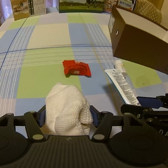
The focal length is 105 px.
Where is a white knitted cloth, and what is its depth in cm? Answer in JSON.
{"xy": [67, 109], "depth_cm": 10.8}
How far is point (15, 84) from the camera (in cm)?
23.2
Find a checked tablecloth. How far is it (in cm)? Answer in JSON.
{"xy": [46, 34], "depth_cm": 35.2}
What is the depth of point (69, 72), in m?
0.243
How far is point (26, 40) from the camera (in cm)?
33.3
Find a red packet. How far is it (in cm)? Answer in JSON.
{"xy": [76, 69], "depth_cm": 24.2}
